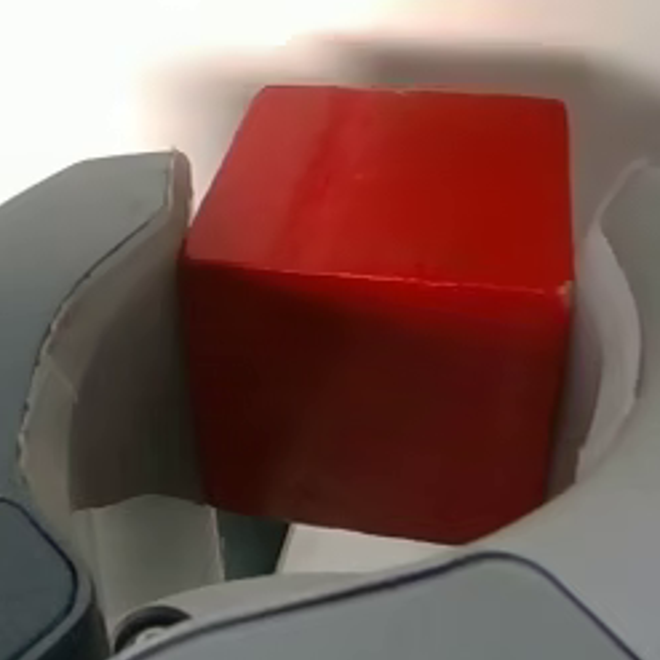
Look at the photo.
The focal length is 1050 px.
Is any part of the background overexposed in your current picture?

Yes, the upper left of the background is washed out to nearly pure white.

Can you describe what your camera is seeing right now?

A glossy red cube sits between the two grey fingers of my gripper, filling the middle of the view. Behind it is a pale, plain background with a soft shadow on it.

The red cube located at (375, 394) — how wide is it in reality in cm?

3.8 cm.

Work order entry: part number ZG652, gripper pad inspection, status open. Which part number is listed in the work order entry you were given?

The part number listed is ZG652.

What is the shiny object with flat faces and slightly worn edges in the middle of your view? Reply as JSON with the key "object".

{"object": "red cube"}

